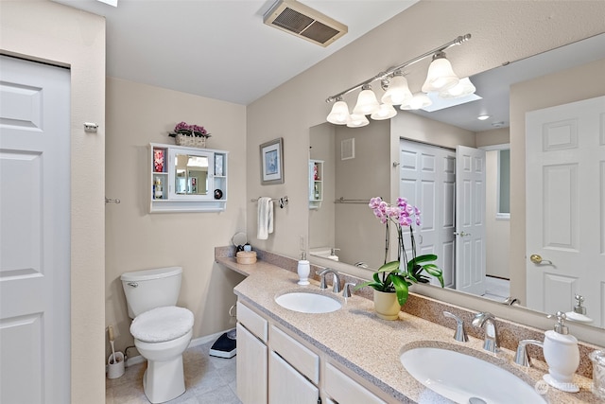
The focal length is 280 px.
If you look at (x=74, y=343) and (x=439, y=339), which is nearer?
(x=439, y=339)

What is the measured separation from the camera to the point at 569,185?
1.01 m

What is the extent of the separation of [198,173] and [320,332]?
6.34 ft

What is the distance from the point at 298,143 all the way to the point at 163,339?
1691 millimetres

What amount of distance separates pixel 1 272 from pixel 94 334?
54 centimetres

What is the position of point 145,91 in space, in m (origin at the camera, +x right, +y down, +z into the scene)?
(-1.38, -0.97, 2.49)

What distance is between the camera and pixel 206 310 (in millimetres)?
2799

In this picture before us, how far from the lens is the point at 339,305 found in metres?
1.61

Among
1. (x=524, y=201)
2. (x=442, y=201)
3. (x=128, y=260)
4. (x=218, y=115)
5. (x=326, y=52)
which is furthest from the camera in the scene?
(x=218, y=115)

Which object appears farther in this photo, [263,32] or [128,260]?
[128,260]

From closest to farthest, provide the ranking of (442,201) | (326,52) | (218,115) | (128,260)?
(442,201), (326,52), (128,260), (218,115)

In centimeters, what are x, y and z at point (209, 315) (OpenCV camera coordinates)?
(-92, 112, 282)

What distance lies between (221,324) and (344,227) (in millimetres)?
1823

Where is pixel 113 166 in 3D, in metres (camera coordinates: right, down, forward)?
(-1.56, -0.29, 2.35)

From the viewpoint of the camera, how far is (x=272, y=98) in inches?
102

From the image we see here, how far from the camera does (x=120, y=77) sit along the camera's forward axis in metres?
2.34

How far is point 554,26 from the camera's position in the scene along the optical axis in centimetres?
103

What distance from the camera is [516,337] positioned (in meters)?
1.05

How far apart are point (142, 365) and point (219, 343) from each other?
636 mm

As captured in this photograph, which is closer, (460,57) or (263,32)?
(460,57)

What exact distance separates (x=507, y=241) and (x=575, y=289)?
0.85ft

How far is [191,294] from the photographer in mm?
2711

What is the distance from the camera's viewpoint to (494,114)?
120cm
